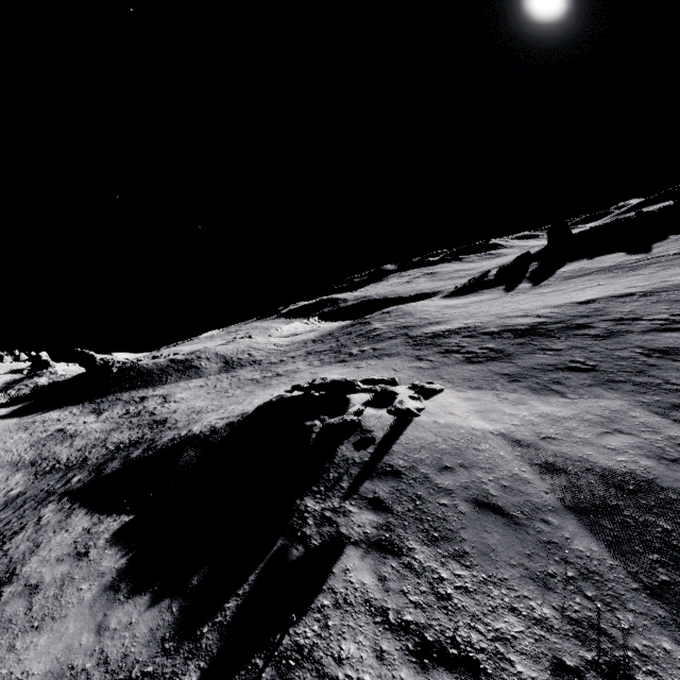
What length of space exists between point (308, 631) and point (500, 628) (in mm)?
2943

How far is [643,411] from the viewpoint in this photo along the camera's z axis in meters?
9.19

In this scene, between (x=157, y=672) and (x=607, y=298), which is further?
(x=607, y=298)

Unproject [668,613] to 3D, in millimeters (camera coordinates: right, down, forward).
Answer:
(4930, 4102, 5098)

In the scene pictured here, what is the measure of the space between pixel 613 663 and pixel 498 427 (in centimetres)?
545

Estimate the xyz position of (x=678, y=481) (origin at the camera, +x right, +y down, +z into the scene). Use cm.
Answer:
(680, 285, 683)

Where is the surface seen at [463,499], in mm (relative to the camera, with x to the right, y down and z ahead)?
(2775, 3584, 7621)

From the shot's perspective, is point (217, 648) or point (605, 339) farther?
point (605, 339)

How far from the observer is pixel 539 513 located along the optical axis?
6.99 meters

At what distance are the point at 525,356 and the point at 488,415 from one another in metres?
5.43

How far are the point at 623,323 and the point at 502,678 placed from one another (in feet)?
50.8

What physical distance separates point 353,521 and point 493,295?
103 ft

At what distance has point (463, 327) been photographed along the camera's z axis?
21.6m

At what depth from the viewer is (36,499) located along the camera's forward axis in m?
13.9

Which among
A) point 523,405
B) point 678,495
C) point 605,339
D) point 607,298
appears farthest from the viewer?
point 607,298

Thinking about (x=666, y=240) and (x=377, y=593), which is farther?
(x=666, y=240)

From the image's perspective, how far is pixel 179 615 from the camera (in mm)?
6148

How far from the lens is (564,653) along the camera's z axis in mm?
4797

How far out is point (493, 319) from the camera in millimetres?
21844

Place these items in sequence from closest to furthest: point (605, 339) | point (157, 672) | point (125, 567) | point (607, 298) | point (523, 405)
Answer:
point (157, 672) → point (125, 567) → point (523, 405) → point (605, 339) → point (607, 298)

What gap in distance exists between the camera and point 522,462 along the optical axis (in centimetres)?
833

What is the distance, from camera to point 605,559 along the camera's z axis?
596 centimetres

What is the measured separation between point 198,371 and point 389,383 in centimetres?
2602
